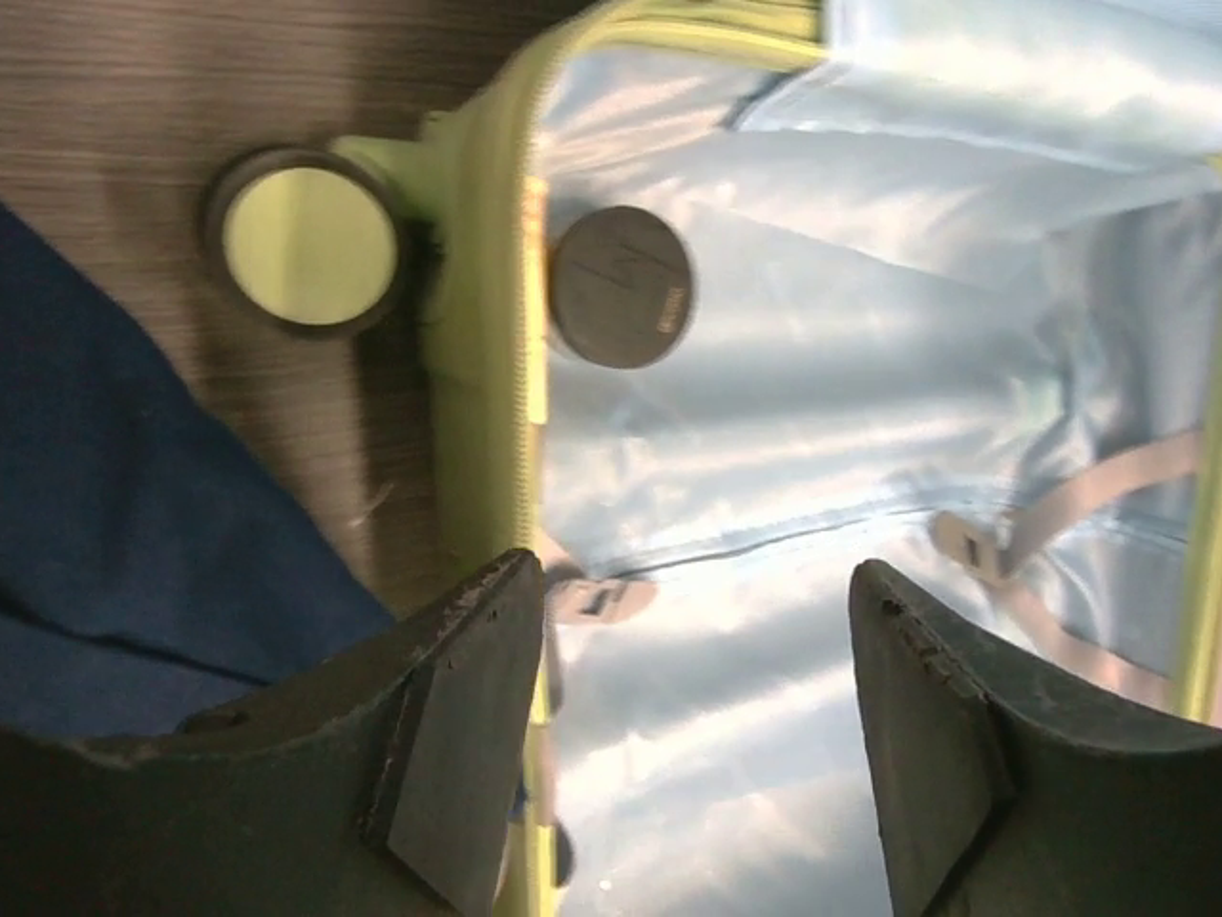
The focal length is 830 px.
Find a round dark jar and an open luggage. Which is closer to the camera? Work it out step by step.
Round dark jar: at (621, 287), depth ≈ 31.4 cm
Open luggage: at (489, 344), depth ≈ 22.3 cm
Depths: 22.3 < 31.4
Answer: open luggage
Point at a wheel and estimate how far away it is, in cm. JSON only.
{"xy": [304, 243], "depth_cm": 23.8}
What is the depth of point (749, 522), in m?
0.400
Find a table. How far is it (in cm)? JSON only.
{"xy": [126, 77], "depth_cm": 24.2}
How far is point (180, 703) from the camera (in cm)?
18.3
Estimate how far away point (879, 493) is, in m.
0.448
